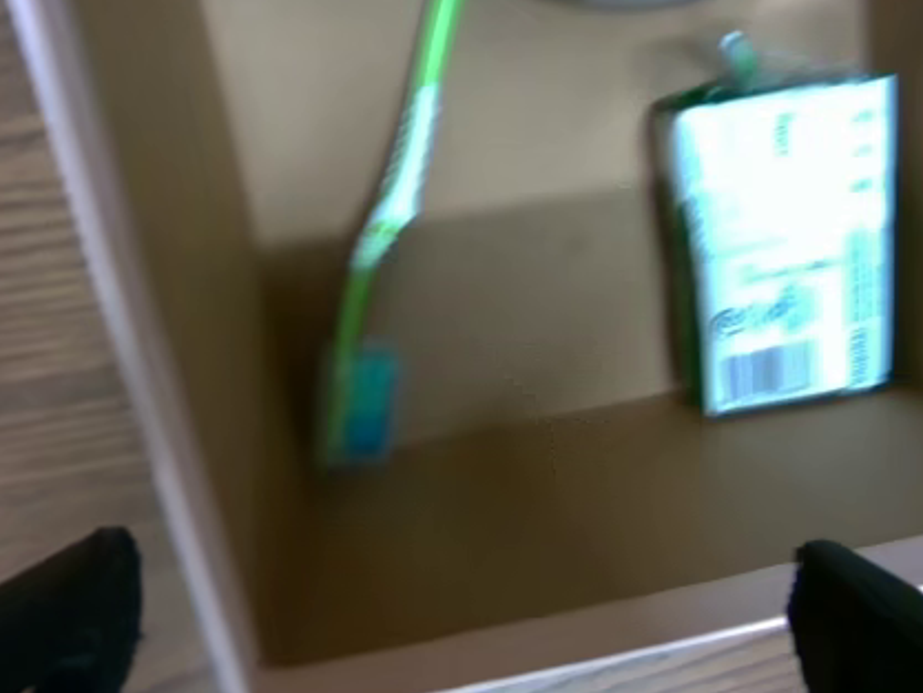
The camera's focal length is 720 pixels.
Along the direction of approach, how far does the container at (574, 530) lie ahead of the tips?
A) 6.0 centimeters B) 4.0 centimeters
A
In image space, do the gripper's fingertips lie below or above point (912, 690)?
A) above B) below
A
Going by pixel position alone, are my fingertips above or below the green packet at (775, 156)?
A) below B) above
A
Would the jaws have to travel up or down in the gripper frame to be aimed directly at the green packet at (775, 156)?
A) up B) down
A
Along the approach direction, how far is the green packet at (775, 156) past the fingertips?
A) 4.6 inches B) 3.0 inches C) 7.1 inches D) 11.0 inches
A
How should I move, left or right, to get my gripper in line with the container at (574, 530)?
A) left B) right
B
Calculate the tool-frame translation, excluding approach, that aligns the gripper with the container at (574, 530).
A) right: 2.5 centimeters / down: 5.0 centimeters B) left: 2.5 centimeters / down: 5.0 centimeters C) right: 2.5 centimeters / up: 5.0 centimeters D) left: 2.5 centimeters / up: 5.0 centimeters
A
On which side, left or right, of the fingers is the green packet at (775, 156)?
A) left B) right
B
